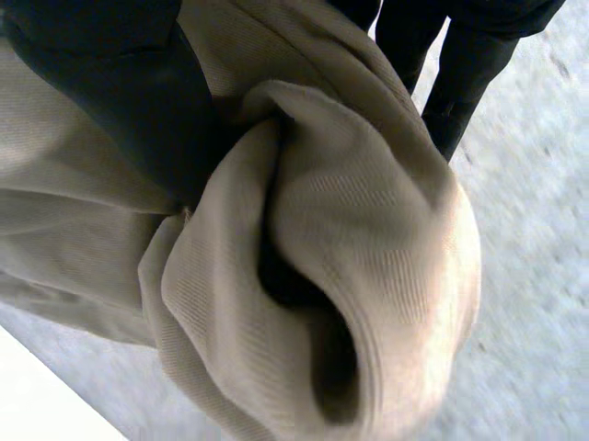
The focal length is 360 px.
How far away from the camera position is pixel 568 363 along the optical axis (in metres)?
0.492

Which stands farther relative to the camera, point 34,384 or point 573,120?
point 573,120

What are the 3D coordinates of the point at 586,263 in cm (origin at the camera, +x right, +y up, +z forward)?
(42.1, -6.5, 51.1)

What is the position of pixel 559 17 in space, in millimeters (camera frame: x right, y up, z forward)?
(417, 312, 561)

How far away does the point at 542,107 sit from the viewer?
0.541 m

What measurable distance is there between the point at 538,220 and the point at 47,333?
69.8cm

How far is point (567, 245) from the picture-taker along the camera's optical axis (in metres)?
0.514

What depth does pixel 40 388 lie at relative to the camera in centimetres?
43.1

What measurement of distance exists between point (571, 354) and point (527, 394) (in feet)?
0.274

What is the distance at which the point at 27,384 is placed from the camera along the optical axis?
42.1 centimetres

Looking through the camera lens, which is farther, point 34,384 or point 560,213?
point 560,213

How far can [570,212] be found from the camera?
1.707ft

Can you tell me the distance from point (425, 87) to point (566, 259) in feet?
1.049

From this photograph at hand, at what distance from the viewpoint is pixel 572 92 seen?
545mm

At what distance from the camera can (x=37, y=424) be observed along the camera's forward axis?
0.385 m

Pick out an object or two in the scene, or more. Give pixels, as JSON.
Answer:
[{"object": "beige cloth", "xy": [322, 249]}]

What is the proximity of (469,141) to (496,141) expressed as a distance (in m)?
0.040
